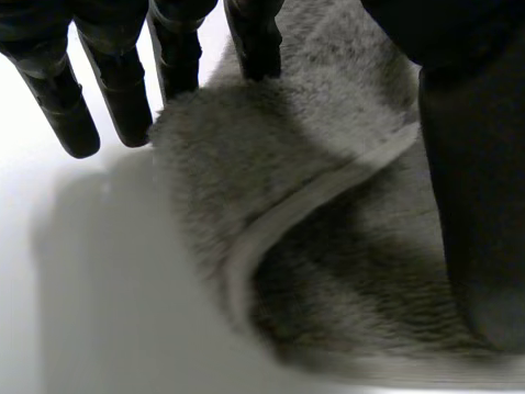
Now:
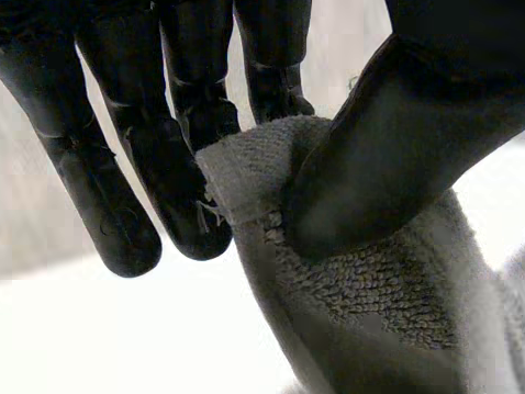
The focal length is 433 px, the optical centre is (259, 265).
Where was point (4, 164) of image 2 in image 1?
out of view
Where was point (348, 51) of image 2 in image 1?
out of view
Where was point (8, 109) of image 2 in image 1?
out of view
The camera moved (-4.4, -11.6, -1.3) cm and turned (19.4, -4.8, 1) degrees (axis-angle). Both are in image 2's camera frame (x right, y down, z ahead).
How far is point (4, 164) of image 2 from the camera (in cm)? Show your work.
Match in image 1: out of view, so can't triangulate
Depth ≈ 55.5 cm
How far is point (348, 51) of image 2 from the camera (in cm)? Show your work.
Match in image 1: out of view, so can't triangulate
Depth ≈ 66.9 cm
